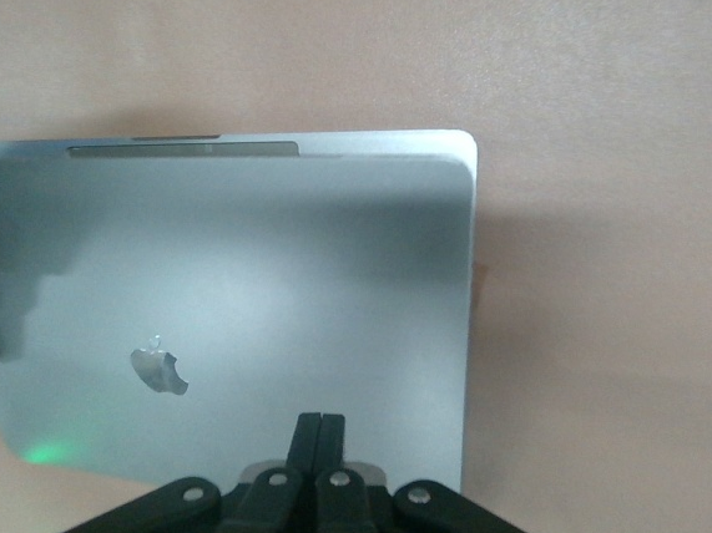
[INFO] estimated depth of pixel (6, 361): 31.3 cm
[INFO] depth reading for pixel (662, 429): 23.2 cm
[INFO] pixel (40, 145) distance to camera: 28.0 cm
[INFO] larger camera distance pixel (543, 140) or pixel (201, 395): pixel (201, 395)
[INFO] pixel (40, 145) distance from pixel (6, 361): 14.5 cm
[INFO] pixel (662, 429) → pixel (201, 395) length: 24.6 cm
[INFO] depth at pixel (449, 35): 21.6 cm
